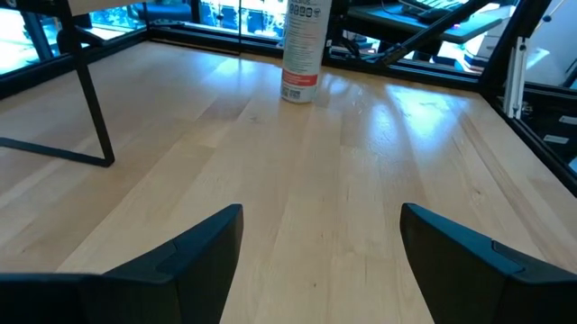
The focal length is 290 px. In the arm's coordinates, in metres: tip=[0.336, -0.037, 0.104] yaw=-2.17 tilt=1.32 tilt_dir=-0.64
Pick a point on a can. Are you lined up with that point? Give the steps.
Can: pixel (305, 73)
Going straight down, the gripper lands: below the image
Gap right in the image ≈ 0.018 m
Gap up in the image ≈ 0.350 m
Image right, in the arm's axes = (cos(yaw), sin(yaw)) = (cos(-2.17), sin(-2.17)) = (-0.564, -0.826)
Image up, in the arm's axes = (-sin(yaw), cos(yaw)) = (0.826, -0.564)
Move = gap right × image right + gap up × image up = 0.018 × (-0.564, -0.826) + 0.350 × (0.826, -0.564) = (0.279, -0.212) m
Goal = tip + move = (0.336, -0.037) + (0.279, -0.212) = (0.615, -0.249) m
Distance to move = √(0.279² + (-0.212)²) = 0.350 m
Lined up (within 0.02 m)? 0.350 ≥ 0.02, so no
